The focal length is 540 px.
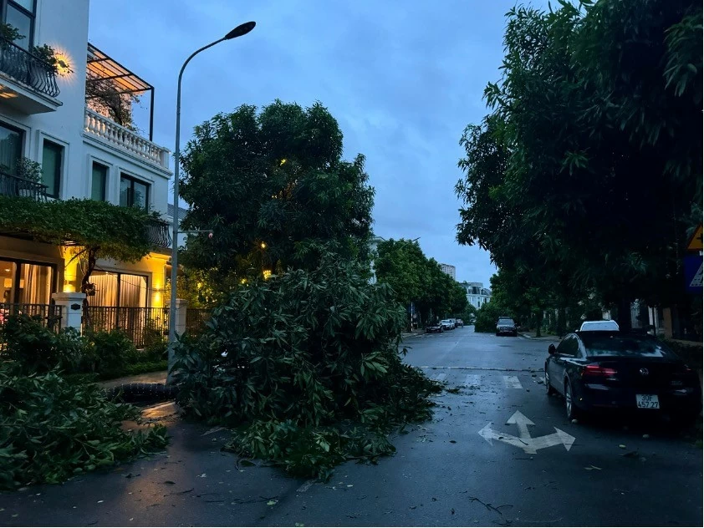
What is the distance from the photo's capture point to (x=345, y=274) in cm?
1020

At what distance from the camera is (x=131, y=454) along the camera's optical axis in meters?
6.64

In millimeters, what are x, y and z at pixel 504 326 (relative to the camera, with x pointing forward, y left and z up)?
(51094, -14452, -5900)

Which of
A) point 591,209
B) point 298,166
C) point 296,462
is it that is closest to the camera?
point 296,462

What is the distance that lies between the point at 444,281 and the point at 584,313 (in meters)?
37.2

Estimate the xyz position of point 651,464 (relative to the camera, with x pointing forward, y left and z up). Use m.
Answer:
(6.26, -3.48, -2.33)

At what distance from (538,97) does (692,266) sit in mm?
2679

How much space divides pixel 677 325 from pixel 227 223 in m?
16.5

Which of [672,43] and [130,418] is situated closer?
[672,43]

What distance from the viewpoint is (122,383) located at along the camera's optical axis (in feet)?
43.1

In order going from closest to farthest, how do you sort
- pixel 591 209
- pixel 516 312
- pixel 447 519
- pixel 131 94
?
pixel 447 519, pixel 591 209, pixel 131 94, pixel 516 312

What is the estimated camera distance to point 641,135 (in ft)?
19.5

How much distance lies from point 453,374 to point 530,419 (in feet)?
23.5

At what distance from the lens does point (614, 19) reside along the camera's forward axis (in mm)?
5352

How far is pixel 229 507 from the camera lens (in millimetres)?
4895

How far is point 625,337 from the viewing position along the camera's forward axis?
9328 mm

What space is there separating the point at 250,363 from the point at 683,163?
645 cm

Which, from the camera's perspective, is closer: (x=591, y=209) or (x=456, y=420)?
(x=591, y=209)

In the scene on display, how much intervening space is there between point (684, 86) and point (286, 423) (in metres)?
6.00

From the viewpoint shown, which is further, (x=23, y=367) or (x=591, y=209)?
(x=23, y=367)

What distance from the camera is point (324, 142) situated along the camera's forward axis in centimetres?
1748

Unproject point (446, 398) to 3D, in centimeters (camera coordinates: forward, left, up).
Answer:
(1144, -201, -286)

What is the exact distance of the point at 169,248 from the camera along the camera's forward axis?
1936 cm
